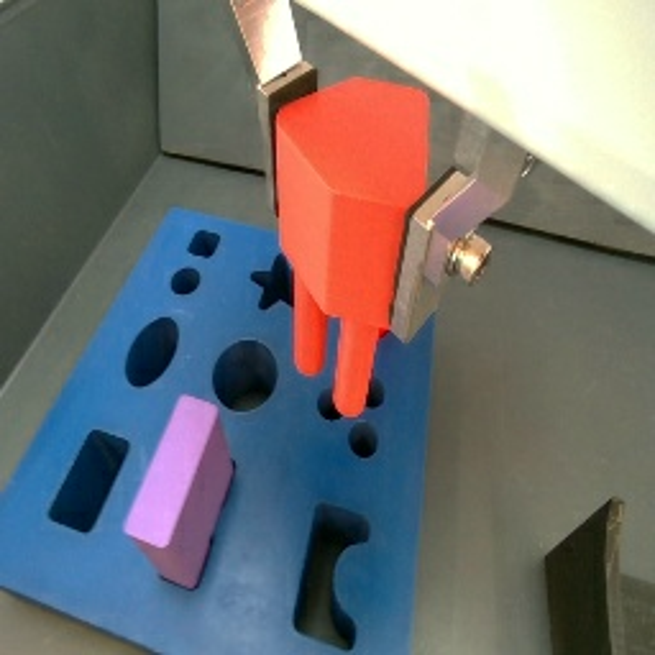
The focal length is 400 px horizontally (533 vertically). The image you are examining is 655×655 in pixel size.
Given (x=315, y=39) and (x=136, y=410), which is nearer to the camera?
(x=136, y=410)

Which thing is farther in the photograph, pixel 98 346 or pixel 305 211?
pixel 98 346

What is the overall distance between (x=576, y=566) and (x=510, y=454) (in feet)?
0.260

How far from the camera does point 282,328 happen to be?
0.931 ft

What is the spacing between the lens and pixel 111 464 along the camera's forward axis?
0.875ft

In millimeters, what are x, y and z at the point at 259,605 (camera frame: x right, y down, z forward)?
(-30, 103, 199)

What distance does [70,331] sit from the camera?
0.342 metres

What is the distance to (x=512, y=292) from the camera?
1.229 ft

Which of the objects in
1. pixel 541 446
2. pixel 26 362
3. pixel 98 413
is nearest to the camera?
pixel 98 413

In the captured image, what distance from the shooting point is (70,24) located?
35.6 cm

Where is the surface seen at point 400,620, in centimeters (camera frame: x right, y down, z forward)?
(4.0, 10.8, 19.7)

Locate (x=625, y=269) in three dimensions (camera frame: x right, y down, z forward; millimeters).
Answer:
(302, -45, 392)

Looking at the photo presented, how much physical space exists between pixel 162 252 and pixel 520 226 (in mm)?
353

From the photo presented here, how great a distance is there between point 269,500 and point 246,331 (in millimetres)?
94

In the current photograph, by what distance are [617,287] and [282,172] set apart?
38.7 cm

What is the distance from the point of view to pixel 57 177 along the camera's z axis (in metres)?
0.351

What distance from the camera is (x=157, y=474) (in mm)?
178

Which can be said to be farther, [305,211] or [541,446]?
[541,446]

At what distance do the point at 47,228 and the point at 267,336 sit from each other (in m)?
0.221

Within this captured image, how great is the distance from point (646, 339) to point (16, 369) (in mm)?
536

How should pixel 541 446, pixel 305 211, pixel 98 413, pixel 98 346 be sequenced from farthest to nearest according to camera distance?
pixel 541 446 > pixel 98 346 > pixel 98 413 > pixel 305 211

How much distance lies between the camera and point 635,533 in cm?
26.9

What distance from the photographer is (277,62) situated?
13.3cm
